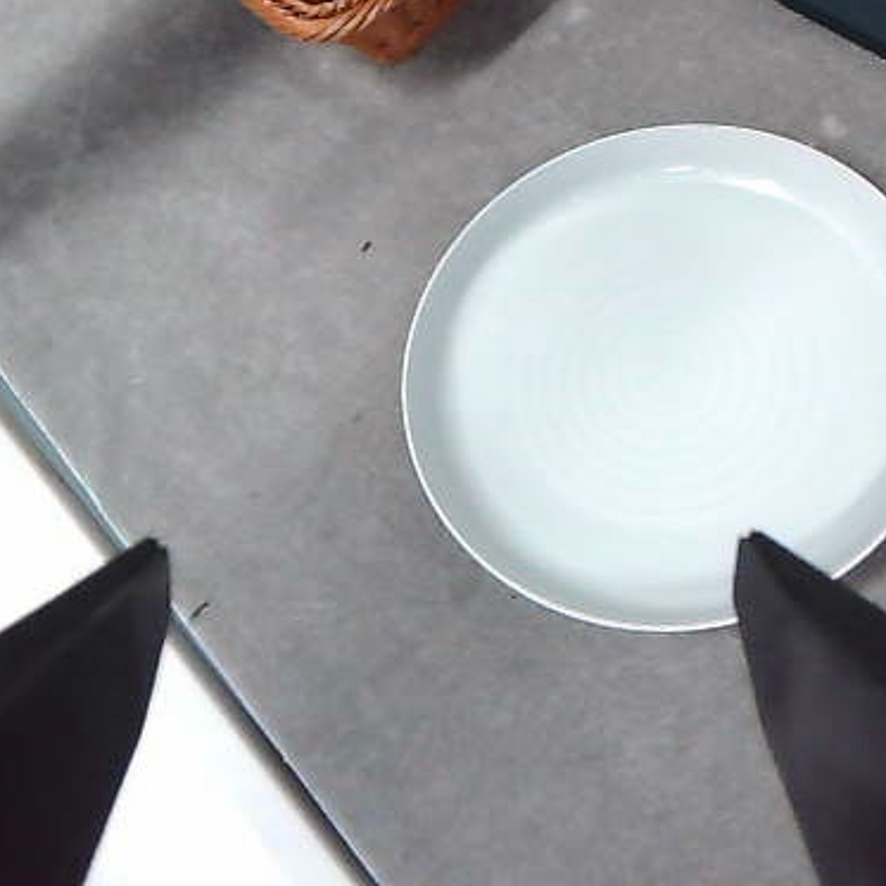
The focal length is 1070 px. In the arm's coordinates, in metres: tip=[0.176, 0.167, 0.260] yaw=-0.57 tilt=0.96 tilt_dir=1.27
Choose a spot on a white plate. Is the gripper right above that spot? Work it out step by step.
White plate: at (682, 369)
Where the gripper would land: (741, 811)
Gap right in the picture ≈ 0.000 m
Gap up in the picture ≈ 0.140 m
Picture right, in the arm's axes = (cos(yaw), sin(yaw)) = (cos(-0.57), sin(-0.57)) = (0.842, -0.540)
Picture up, in the arm's axes = (-sin(yaw), cos(yaw)) = (0.540, 0.842)
Move = gap right × picture right + gap up × picture up = 0.000 × (0.842, -0.540) + 0.140 × (0.540, 0.842) = (0.076, 0.118) m
Goal = tip + move = (0.176, 0.167) + (0.076, 0.118) = (0.252, 0.285) m
Length of the move = √(0.076² + 0.118²) = 0.140 m
Lined up (within 0.02 m)? 0.140 ≥ 0.02, so no
